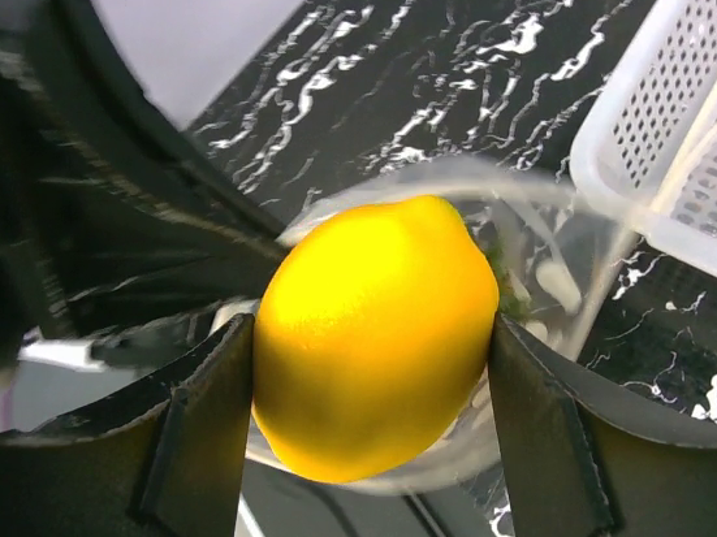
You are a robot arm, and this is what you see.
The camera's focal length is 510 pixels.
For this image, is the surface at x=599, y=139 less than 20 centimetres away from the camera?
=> No
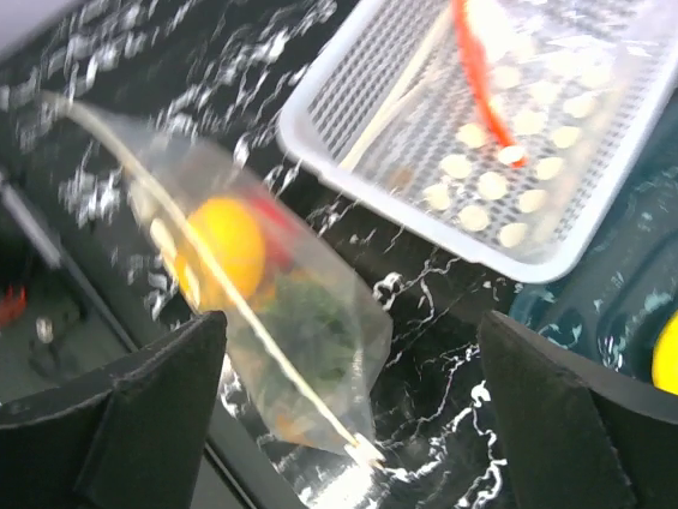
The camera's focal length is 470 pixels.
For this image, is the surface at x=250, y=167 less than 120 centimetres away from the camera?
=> Yes
